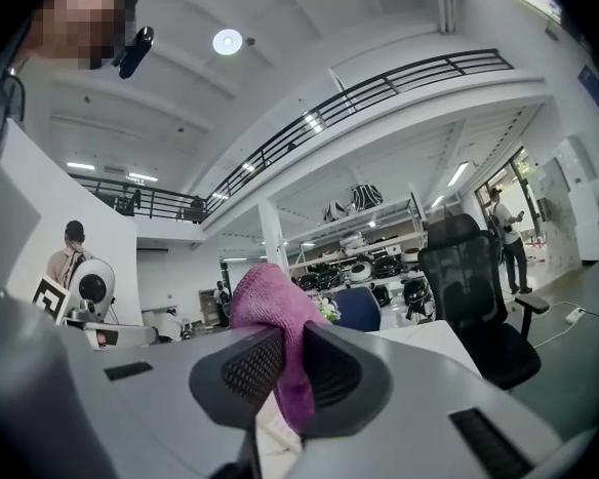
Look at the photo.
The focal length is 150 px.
The cloth @ (267,296) sits 0.10 m from the camera.
Pixel (180,283) sits 3.76 m from the camera.
Pixel (377,281) sits 1.66 m from the camera.
Pixel (315,292) sits 2.02 m from the camera.
